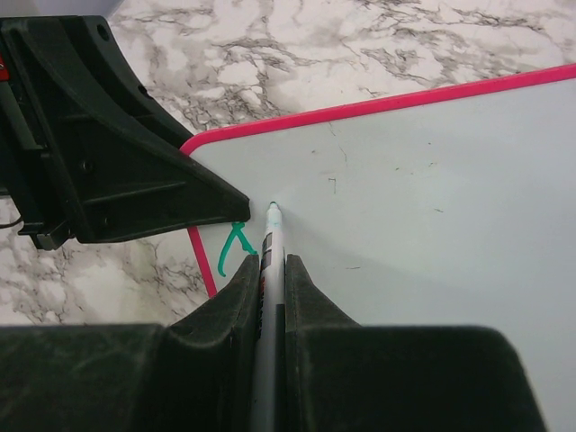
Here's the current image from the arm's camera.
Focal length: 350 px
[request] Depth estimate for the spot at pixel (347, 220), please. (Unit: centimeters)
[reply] 19cm
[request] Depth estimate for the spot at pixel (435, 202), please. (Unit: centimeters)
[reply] 18cm
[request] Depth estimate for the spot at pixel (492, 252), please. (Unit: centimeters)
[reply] 19cm
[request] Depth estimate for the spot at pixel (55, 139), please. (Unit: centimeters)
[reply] 15cm
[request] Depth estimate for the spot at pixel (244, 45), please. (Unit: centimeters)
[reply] 47cm
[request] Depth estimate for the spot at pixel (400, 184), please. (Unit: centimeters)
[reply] 18cm
